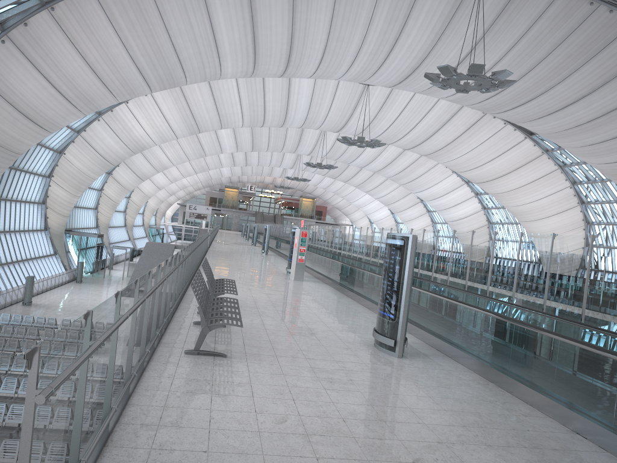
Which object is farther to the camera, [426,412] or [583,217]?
[583,217]

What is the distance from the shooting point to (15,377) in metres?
18.9

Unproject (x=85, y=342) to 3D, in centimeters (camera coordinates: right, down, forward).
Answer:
(-139, 69, 334)

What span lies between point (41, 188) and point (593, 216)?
48044mm

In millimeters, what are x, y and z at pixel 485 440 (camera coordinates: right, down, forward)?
(1641, 1943, 4960)

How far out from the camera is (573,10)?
26.1 metres

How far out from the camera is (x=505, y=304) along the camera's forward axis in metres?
9.63

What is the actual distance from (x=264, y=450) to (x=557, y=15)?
2850 centimetres

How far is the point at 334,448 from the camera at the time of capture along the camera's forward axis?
4365mm

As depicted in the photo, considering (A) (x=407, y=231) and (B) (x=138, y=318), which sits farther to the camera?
(A) (x=407, y=231)

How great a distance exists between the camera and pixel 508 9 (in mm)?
26432

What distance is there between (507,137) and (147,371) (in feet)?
152

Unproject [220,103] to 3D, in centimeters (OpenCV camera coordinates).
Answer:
(-737, -1076, 4490)

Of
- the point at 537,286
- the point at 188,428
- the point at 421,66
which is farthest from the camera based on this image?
the point at 421,66

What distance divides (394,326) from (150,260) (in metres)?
23.7

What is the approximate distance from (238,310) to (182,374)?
2103 mm

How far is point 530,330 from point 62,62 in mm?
26122

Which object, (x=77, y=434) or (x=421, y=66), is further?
(x=421, y=66)

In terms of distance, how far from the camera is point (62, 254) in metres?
47.6

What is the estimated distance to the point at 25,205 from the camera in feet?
135

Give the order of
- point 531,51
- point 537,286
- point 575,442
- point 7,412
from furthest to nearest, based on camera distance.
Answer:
point 531,51 → point 7,412 → point 537,286 → point 575,442

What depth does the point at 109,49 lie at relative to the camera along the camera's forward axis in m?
26.3

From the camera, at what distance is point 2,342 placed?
2190 cm
